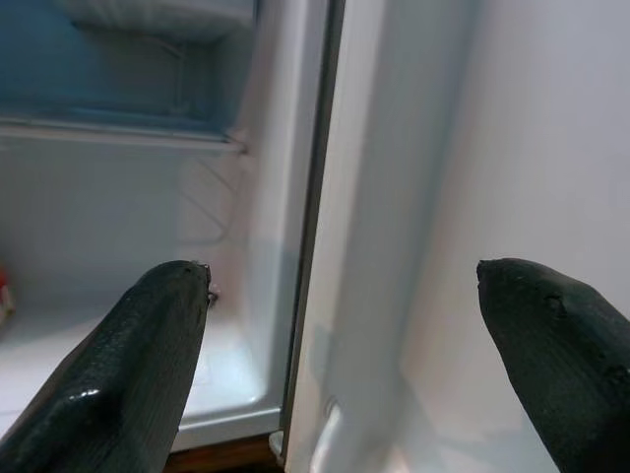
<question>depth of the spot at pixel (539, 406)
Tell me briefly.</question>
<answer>Roughly 3.0 inches from the viewpoint.</answer>
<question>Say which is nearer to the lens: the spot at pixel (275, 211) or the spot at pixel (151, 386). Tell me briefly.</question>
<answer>The spot at pixel (151, 386) is closer.</answer>
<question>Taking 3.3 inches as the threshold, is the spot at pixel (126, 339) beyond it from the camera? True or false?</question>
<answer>False</answer>
